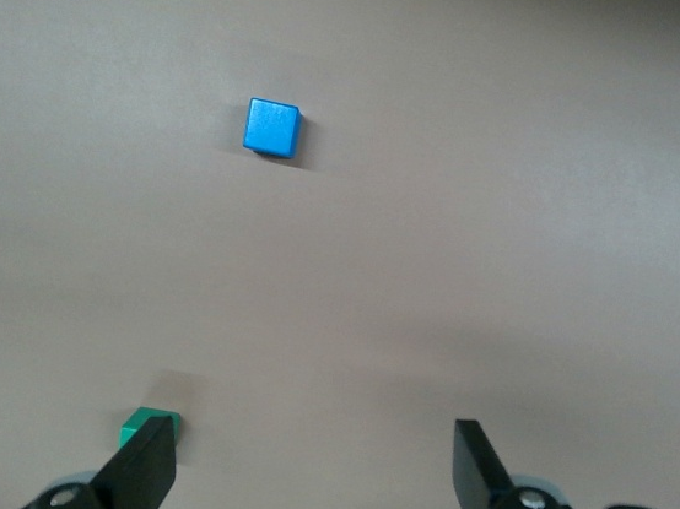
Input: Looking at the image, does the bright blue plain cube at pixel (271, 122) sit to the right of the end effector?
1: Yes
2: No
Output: 2
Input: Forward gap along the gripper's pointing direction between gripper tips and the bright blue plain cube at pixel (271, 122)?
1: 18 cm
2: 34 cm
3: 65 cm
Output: 2
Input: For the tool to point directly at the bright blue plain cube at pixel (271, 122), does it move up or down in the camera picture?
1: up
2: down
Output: 1
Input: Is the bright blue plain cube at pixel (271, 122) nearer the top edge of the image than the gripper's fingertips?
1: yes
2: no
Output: 1
